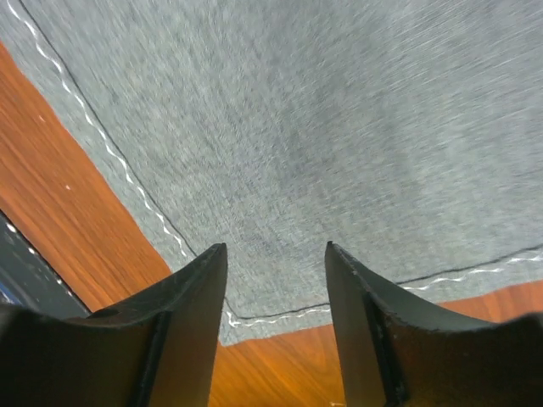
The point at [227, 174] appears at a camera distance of 21 cm.
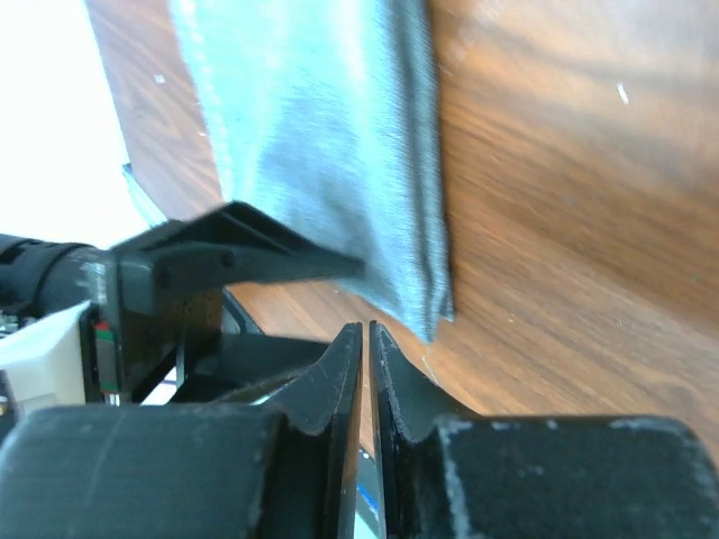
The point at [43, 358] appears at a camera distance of 15 cm.
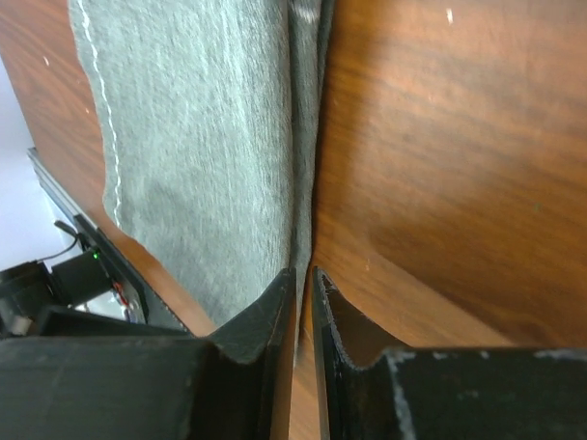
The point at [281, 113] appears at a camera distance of 14 cm.
